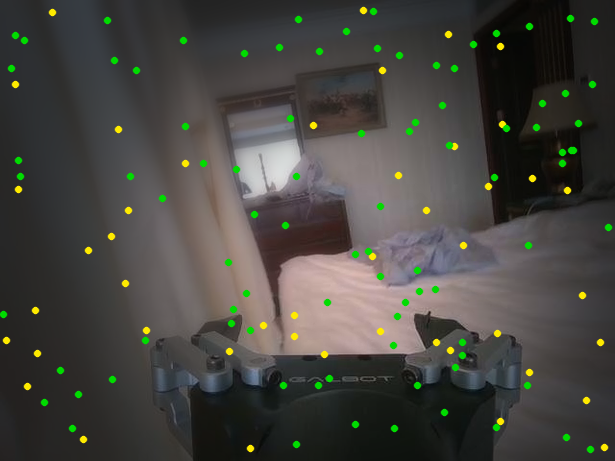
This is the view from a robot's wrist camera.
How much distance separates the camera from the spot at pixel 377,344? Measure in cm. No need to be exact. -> 77
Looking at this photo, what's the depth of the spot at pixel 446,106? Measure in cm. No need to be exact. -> 354
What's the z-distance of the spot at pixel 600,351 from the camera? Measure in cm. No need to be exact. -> 62
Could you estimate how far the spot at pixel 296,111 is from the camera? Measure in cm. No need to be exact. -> 341
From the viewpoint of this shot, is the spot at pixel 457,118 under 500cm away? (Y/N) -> Y
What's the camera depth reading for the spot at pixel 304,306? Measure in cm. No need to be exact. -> 109
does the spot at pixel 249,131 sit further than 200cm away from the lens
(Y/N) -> Y
